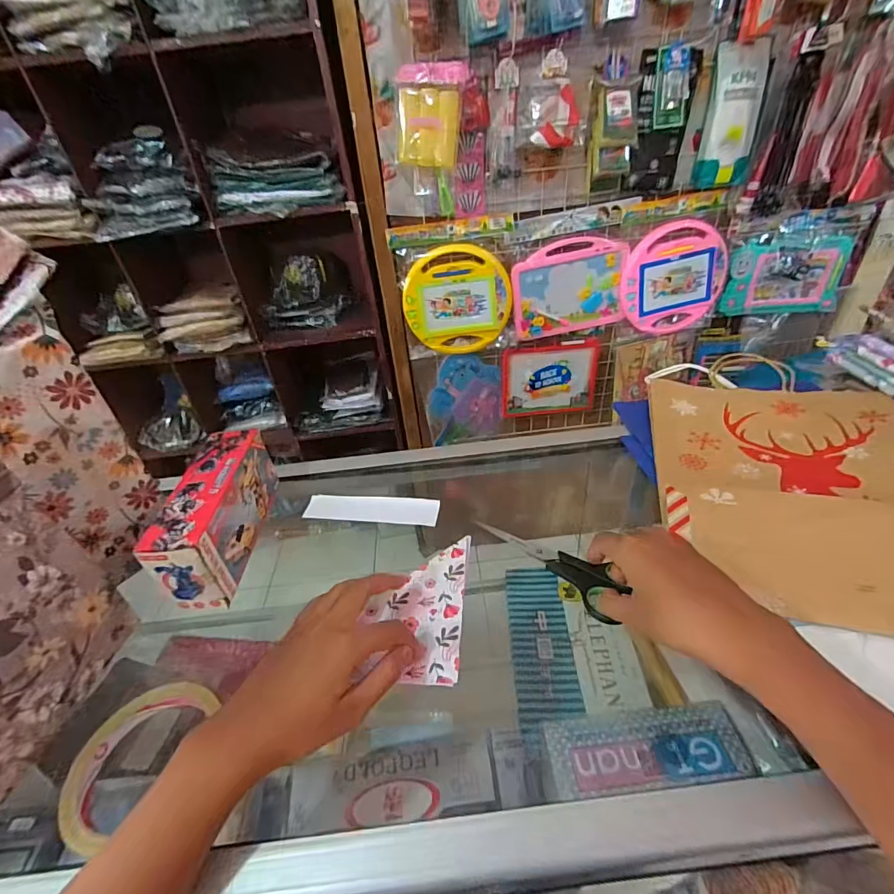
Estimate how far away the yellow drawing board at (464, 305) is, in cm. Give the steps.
Opposite edges: (457, 242), (457, 354)
Actual size ≈ 29.7 cm
Size in pixels = 354 - 242 = 112 px
Focal length ≈ 440 px
Depth = focal length * actual size / size in pixels = 440 * 29.7 / 112 = 116.7 cm
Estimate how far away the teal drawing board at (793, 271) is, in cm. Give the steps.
Opposite edges: (717, 310), (851, 238)
Actual size ≈ 39.9 cm
Size in pixels = sqrt((851 - 717)^2 + (310 - 238)^2) = 152 px
Depth = focal length * actual size / size in pixels = 440 * 39.9 / 152 = 115.5 cm
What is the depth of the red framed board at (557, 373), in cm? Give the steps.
Opposite edges: (501, 377), (596, 377)
Actual size ≈ 28.7 cm
Size in pixels = 596 - 501 = 95 px
Depth = focal length * actual size / size in pixels = 440 * 28.7 / 95 = 132.9 cm
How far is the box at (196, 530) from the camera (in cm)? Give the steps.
Opposite edges: (256, 430), (183, 608)
Actual size ≈ 18.2 cm
Size in pixels = sqrt((256 - 183)^2 + (608 - 430)^2) = 192 px
Depth = focal length * actual size / size in pixels = 440 * 18.2 / 192 = 41.7 cm
